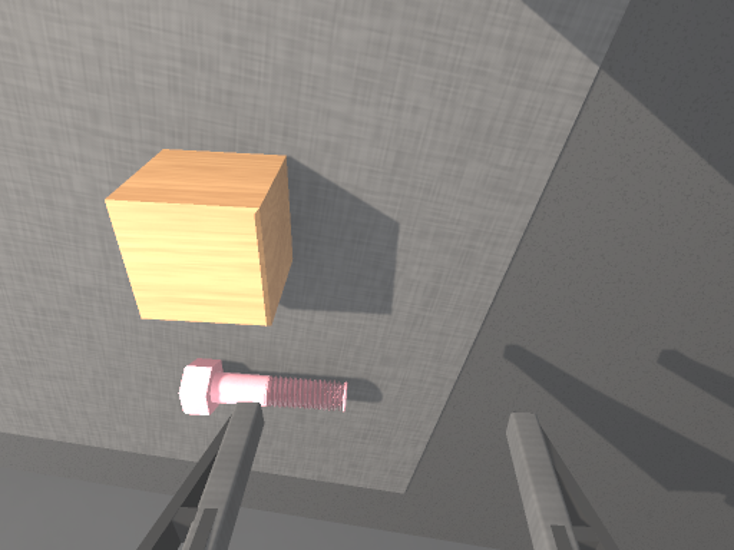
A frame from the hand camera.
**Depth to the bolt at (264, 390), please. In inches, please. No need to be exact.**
9 inches

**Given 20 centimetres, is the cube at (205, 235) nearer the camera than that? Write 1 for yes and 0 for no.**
1

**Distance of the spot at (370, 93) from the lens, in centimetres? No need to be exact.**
17 centimetres

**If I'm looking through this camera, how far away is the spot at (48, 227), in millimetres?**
203 millimetres

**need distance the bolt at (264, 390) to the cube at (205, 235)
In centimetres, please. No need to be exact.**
11 centimetres

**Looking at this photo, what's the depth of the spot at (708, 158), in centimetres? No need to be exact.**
18 centimetres

